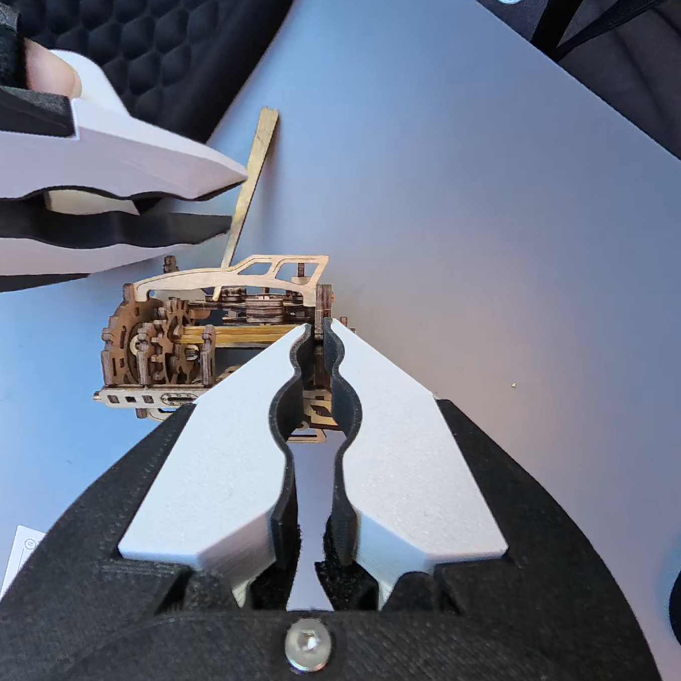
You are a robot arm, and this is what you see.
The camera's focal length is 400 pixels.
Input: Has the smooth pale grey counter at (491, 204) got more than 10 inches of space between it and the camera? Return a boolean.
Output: False
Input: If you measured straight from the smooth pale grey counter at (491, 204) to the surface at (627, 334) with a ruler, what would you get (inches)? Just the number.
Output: 3.8
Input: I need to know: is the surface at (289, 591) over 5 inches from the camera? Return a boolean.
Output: True
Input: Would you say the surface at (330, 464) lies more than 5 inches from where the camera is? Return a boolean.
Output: True
